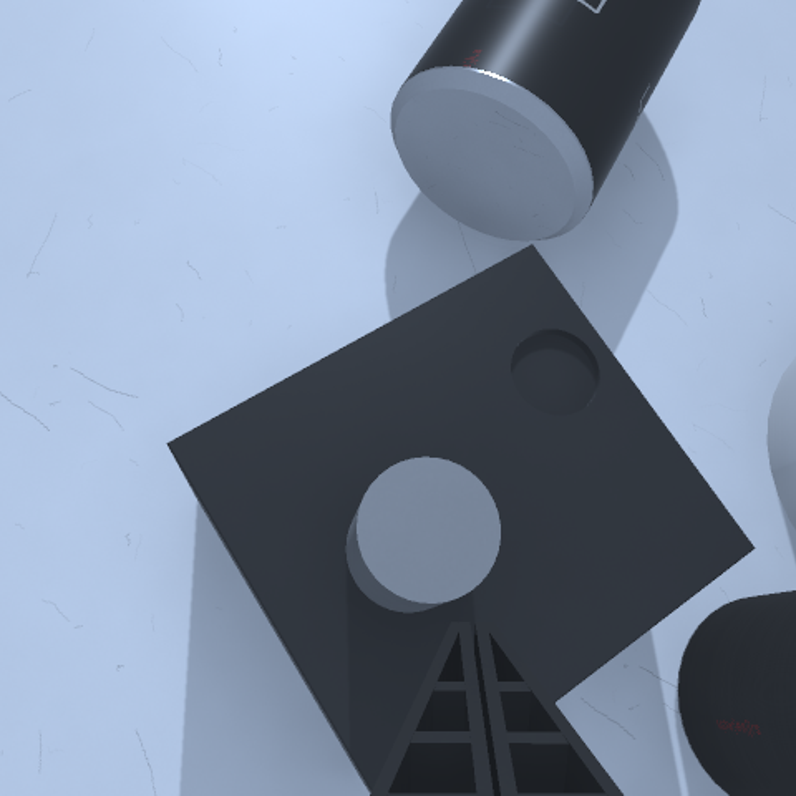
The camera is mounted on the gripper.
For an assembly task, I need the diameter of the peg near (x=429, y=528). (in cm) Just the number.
2.9

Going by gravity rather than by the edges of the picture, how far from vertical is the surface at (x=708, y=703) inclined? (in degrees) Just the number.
0

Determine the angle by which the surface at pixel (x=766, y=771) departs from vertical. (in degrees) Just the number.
0

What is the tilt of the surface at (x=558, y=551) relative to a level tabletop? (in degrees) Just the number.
0

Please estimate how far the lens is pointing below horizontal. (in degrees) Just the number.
70

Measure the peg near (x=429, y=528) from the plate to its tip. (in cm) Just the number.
3.0

